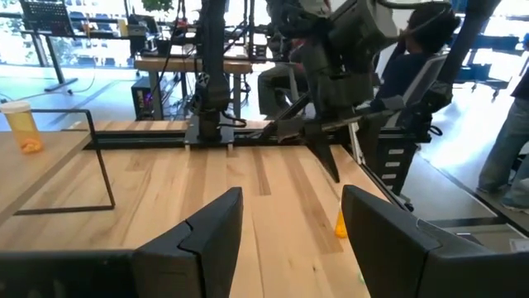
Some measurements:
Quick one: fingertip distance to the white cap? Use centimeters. 36.9 centimetres.
